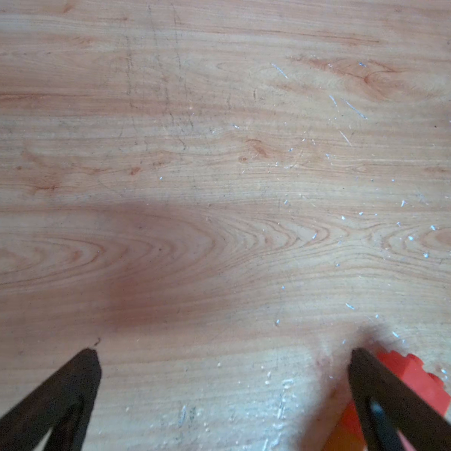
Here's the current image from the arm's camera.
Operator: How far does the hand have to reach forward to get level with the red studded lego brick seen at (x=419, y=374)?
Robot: 3.9 centimeters from the fingertips.
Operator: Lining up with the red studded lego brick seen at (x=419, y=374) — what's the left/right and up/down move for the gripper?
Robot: Go 12.6 centimeters to the right and 6.8 centimeters down.
